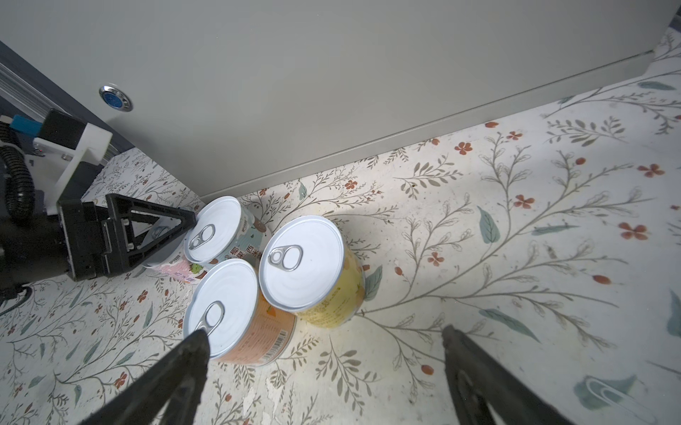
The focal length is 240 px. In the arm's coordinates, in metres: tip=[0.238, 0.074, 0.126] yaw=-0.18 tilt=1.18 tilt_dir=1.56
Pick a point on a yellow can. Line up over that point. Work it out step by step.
Yellow can: at (302, 258)
Going straight down, the gripper lands at: (385, 374)
Error right in the image: about -0.043 m
Error up in the image: about 0.070 m
Image right, in the arm's axes = (cos(yaw), sin(yaw)) = (cos(-0.18), sin(-0.18)) = (0.984, -0.179)
Image up, in the arm's axes = (-sin(yaw), cos(yaw)) = (0.179, 0.984)
Move = error right * image right + error up * image up = -0.043 * (0.984, -0.179) + 0.070 * (0.179, 0.984) = (-0.030, 0.077) m
New position = tip + move = (0.238, 0.074) + (-0.030, 0.077) = (0.208, 0.151) m
Length of the move = sqrt((-0.030)^2 + 0.077^2) = 0.083 m
Lined up to begin with (within 0.02 m)? 0.083 >= 0.02, so no
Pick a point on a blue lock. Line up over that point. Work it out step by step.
Blue lock: at (115, 98)
Going straight down, the gripper lands at: (385, 374)
Error right in the image: about -0.209 m
Error up in the image: about 0.219 m
Image right, in the arm's axes = (cos(yaw), sin(yaw)) = (cos(-0.18), sin(-0.18)) = (0.984, -0.179)
Image up, in the arm's axes = (-sin(yaw), cos(yaw)) = (0.179, 0.984)
Move = error right * image right + error up * image up = -0.209 * (0.984, -0.179) + 0.219 * (0.179, 0.984) = (-0.166, 0.253) m
New position = tip + move = (0.238, 0.074) + (-0.166, 0.253) = (0.072, 0.327) m
Length of the move = sqrt((-0.166)^2 + 0.253^2) = 0.303 m
Lined up to begin with (within 0.02 m)? 0.303 >= 0.02, so no
